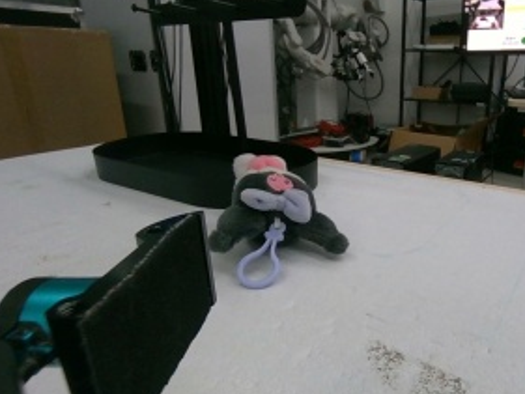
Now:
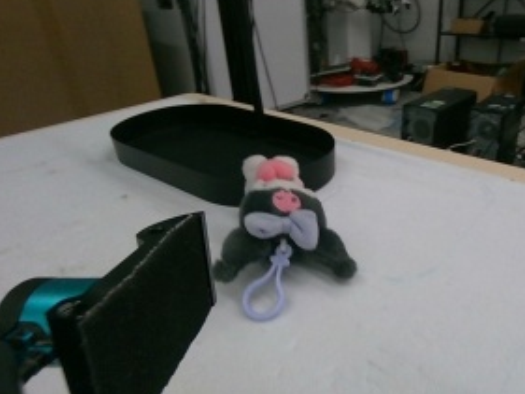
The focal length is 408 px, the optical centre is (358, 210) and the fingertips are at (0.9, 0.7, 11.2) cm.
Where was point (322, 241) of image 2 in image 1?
[314, 220]
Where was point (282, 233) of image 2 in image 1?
[276, 211]
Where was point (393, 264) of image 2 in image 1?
[380, 245]
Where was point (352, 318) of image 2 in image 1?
[346, 284]
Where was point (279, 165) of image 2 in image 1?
[269, 160]
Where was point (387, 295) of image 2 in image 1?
[378, 267]
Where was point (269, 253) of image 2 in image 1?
[264, 228]
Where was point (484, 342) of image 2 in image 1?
[475, 297]
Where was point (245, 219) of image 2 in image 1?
[241, 194]
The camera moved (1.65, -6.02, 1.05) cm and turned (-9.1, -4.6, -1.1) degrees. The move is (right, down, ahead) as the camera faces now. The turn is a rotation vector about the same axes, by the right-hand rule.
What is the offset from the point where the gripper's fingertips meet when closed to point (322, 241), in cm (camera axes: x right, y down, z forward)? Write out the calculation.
Match in image 1: (314, 220)
Lens distortion: small
Corrected for the turn = (314, 220) rotated by (9.1, 4.6, 1.1) degrees = (347, 154)
Shift in y = 154 - 241 = -87 px
Pixels from centre = 154 - 210 = -56 px
Depth = (focal length · move down - pixels from centre · move ahead) / shift = (408 · (-6.02) - (-56) · 1.05) / (-87) = (-2456.16 - (-58.8)) / (-87) = -2397.36 / (-87) = 27.6 cm
Right of the camera = (x - centre x) · depth / focal length = (322 - 358) · 27.6 / 408 = -2.4 cm
Down from the camera = (y - centre y) · depth / focal length = (241 - 210) · 27.6 / 408 = 2.1 cm
Offset = (right, down, depth) - fingertips = (-2.4, 2.1, 27.6) - (0.9, 0.7, 11.2) = (-3.3, 1.4, 16.4) cm
Would the fingertips close on that exact spot? no
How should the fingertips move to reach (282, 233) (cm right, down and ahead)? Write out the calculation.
Match in image 1: (276, 211)
Lens distortion: small
Corrected for the turn = (276, 211) rotated by (9.1, 4.6, 1.1) degrees = (309, 145)
Shift in y = 145 - 233 = -88 px
Pixels from centre = 145 - 210 = -65 px
Depth = (focal length · move down - pixels from centre · move ahead) / shift = (408 · (-6.02) - (-65) · 1.05) / (-88) = (-2456.16 - (-68.25)) / (-88) = -2387.91 / (-88) = 27.1 cm
Right of the camera = (x - centre x) · depth / focal length = (282 - 358) · 27.1 / 408 = -5.0 cm
Down from the camera = (y - centre y) · depth / focal length = (233 - 210) · 27.1 / 408 = 1.5 cm
Offset = (right, down, depth) - fingertips = (-5.0, 1.5, 27.1) - (0.9, 0.7, 11.2) = (-5.9, 0.8, 15.9) cm
Would the fingertips close on that exact spot? no
